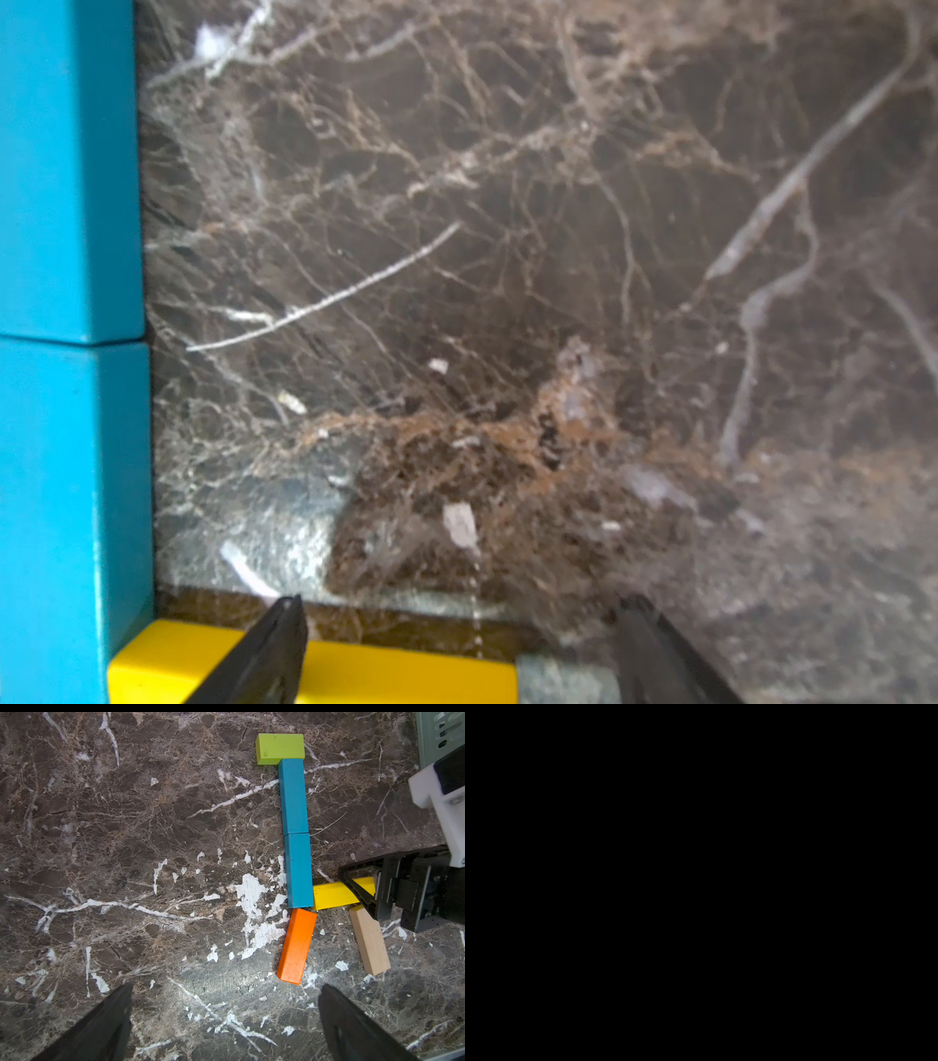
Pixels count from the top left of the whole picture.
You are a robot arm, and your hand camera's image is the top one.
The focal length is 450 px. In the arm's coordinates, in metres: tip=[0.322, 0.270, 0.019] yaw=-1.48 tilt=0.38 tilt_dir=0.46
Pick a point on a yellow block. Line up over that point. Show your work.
Yellow block: at (378, 700)
Spot straight below the gripper: (465, 604)
Gap right in the image ≈ -0.015 m
Gap up in the image ≈ -0.011 m
Image right, in the arm's axes = (cos(yaw), sin(yaw)) = (cos(-1.48), sin(-1.48)) = (0.091, -0.996)
Image up, in the arm's axes = (-sin(yaw), cos(yaw)) = (0.996, 0.091)
Move = gap right * image right + gap up * image up = -0.015 * (0.091, -0.996) + (-0.011) * (0.996, 0.091) = (-0.012, 0.014) m
New position = tip + move = (0.322, 0.270) + (-0.012, 0.014) = (0.310, 0.284) m
Length of the move = sqrt((-0.012)^2 + 0.014^2) = 0.018 m
Lined up before the move (within 0.02 m)? 0.018 < 0.02, so yes
